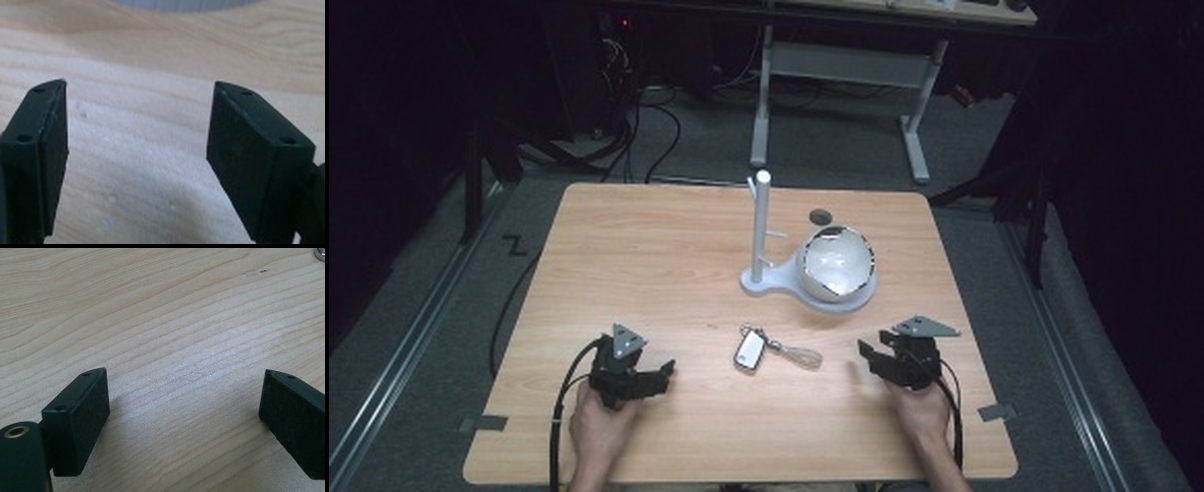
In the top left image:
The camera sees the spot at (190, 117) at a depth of 14.3 cm.
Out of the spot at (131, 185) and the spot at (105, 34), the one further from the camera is the spot at (105, 34).
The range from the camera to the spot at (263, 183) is 7.9 cm.
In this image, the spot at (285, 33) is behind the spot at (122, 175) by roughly 3.6 cm.
